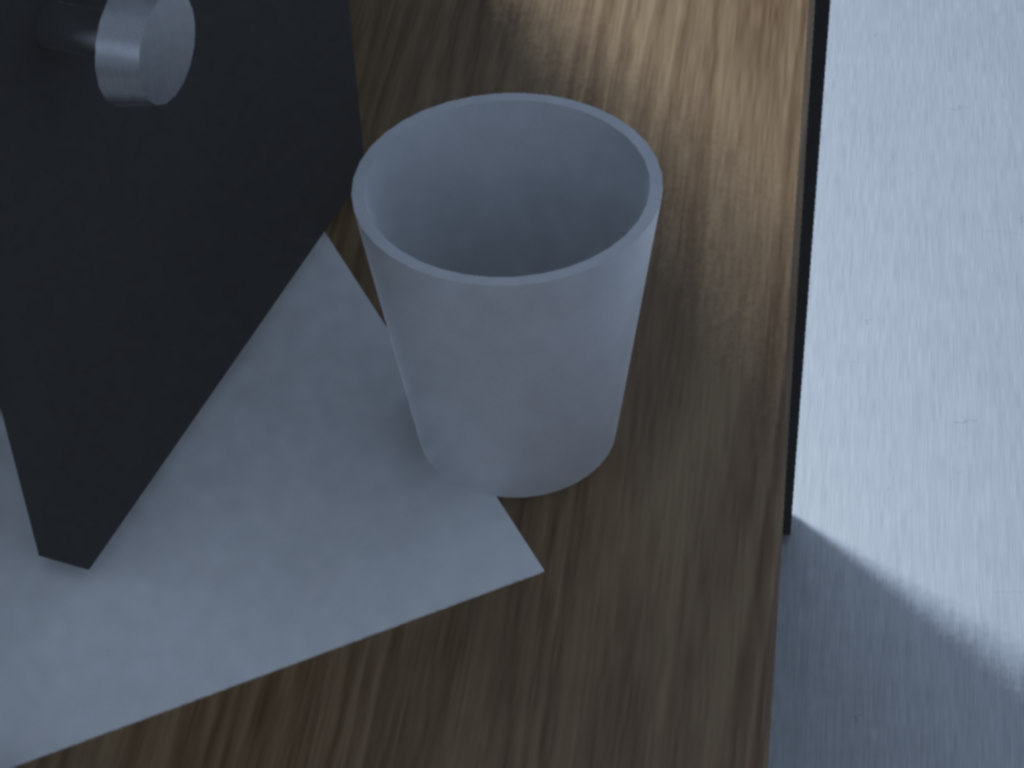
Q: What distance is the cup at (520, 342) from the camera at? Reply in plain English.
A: The cup at (520, 342) sits about 0.519 m away.
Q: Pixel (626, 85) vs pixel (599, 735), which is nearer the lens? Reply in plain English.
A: Pixel (599, 735) is closest.
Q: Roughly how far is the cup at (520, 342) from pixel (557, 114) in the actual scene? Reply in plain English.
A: The distance is about 0.068 m.
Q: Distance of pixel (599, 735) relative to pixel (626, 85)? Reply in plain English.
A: Around 0.251 m.
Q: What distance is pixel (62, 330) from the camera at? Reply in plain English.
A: 0.508 m, roughly.
